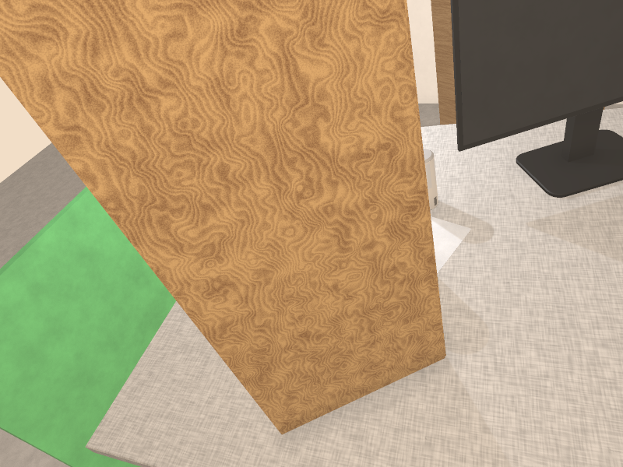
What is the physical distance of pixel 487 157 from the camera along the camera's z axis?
986 mm

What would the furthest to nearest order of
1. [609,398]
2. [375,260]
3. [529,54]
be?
[529,54]
[609,398]
[375,260]

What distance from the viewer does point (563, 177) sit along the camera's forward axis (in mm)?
853

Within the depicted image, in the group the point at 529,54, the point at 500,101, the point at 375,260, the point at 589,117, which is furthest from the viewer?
the point at 589,117

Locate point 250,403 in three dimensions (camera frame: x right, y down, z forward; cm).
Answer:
(-10.2, 28.4, 68.4)

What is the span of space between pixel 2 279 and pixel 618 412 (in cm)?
103.2

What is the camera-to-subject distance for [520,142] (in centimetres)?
99.4

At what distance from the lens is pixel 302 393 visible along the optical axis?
58.2 cm

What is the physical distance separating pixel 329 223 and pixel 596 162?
743 mm

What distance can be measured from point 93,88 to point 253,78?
11.2 cm

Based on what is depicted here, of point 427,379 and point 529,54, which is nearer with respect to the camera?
point 427,379

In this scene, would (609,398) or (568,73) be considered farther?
(568,73)

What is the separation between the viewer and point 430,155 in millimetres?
826

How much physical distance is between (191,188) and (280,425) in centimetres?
42.4

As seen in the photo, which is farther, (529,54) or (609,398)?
(529,54)

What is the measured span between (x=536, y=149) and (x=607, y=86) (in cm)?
19.7

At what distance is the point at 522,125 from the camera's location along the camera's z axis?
799mm

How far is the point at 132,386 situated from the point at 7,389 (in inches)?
9.84

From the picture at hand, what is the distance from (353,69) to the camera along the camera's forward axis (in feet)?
1.090

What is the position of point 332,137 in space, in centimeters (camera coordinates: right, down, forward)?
(1.8, -8.5, 36.1)

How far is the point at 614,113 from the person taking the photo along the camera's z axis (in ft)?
3.206

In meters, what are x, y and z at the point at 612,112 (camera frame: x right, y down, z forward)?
(0.721, -0.290, 0.981)

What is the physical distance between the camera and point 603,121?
3.173 ft
